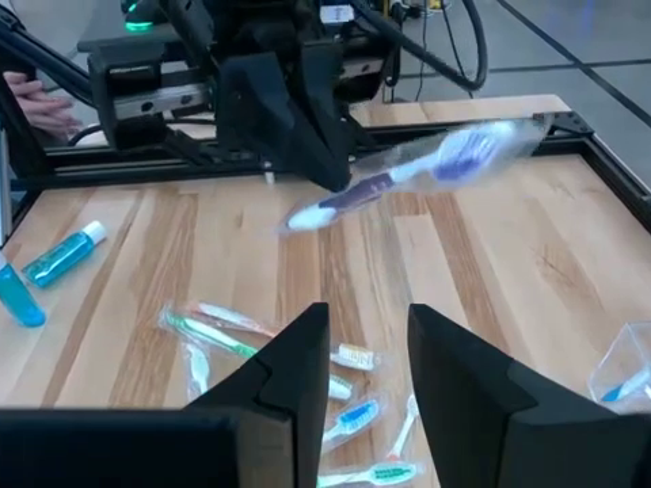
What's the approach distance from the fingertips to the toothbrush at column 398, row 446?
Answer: Close to 15.3cm.
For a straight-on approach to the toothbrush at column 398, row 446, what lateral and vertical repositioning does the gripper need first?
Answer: That's 4.1cm right and 19.6cm down.
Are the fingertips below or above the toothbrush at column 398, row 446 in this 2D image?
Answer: In the 2D image, the fingertips are above the toothbrush at column 398, row 446.
